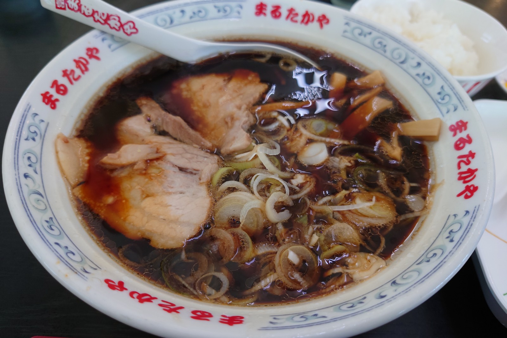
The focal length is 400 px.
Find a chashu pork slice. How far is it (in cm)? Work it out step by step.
Position in the image: (143, 183)
Endpoints: (56, 148), (210, 207)
Span in pixels = √((210 - 56)² + (207 - 148)²) = 165 px
True span ≈ 7.6 cm
Depth = focal length × true span / span in pixels = 400 × 7.6 / 165 = 18.4 cm
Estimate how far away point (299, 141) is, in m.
0.205
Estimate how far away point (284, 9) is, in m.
0.246
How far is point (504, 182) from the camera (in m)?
0.222
